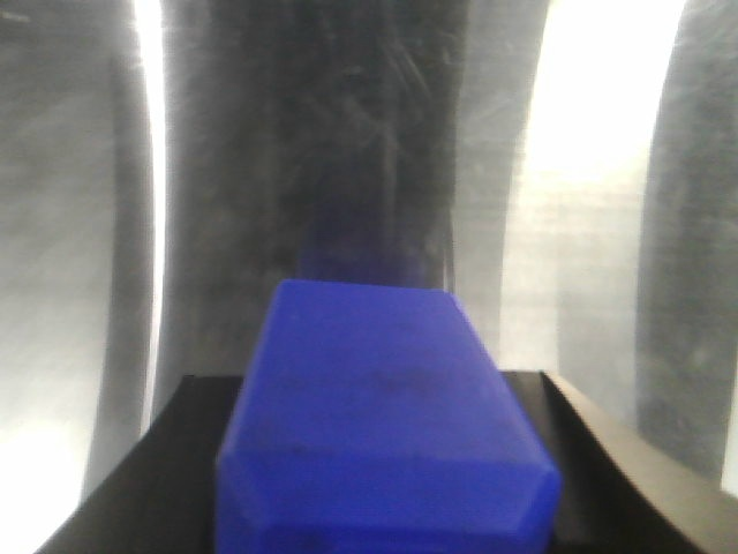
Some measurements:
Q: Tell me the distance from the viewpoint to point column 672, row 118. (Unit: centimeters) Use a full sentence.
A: From the viewpoint of this photo, point column 672, row 118 is 16.6 centimeters away.
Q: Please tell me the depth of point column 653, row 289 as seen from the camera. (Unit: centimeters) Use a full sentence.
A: In camera coordinates, point column 653, row 289 has a depth of 17.4 centimeters.
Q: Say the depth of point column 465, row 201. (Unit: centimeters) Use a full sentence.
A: The depth at point column 465, row 201 is 16.3 centimeters.
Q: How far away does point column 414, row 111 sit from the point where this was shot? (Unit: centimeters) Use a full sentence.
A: In this image, the depth of point column 414, row 111 is roughly 16.0 centimeters.
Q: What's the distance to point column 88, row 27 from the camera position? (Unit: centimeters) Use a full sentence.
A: Relative to the camera, point column 88, row 27 sits at a depth of 15.6 centimeters.
